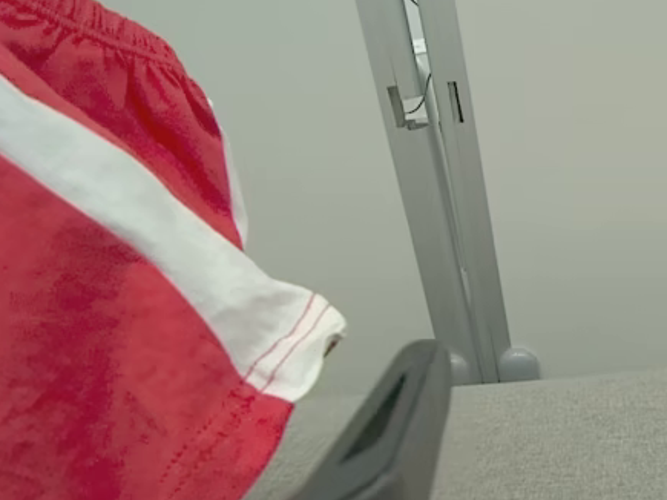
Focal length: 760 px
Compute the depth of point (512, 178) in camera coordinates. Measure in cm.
67.0 cm or so.
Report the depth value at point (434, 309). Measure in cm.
Its depth is about 74.2 cm.
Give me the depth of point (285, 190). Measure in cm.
Looks like 74.5 cm.
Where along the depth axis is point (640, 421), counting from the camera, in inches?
That's 14.2 in.
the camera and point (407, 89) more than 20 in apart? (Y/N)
Y
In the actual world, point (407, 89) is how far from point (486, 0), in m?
roughly 0.102 m
